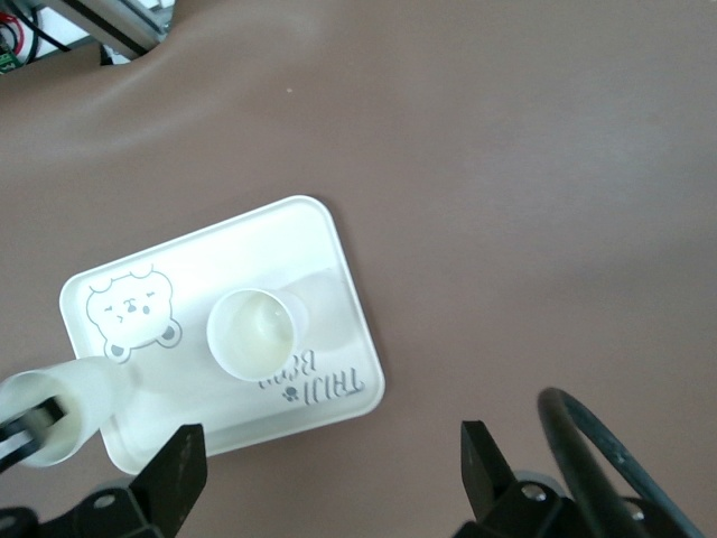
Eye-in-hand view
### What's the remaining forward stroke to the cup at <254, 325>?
0.273 metres

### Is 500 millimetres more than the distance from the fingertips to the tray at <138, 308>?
yes

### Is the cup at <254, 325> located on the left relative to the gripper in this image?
yes

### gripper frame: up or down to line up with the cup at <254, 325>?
down

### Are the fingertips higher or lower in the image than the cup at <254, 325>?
lower

